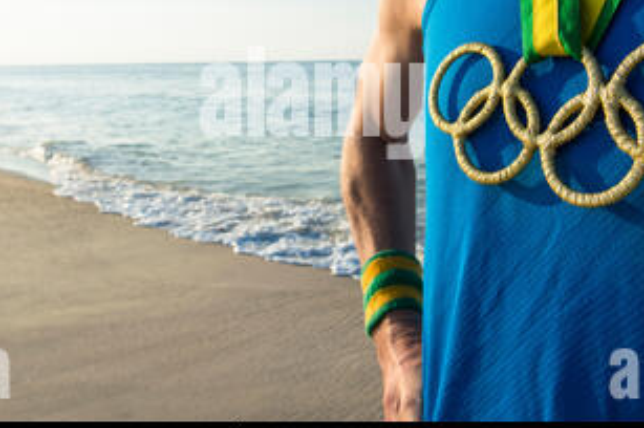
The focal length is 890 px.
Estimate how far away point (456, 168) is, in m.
0.857
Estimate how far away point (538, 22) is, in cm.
79.5
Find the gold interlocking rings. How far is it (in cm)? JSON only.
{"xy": [580, 116], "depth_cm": 77.3}
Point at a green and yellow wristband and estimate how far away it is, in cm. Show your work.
Position in the image: (391, 286)
Opposite edges: (368, 334), (410, 254)
Apparent size = √((410 - 368)² + (334 - 254)²) = 90 px
Actual size ≈ 10.4 cm
Depth = focal length · actual size / apparent size = 890 · 10.4 / 90 = 102.8 cm
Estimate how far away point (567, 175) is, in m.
0.786
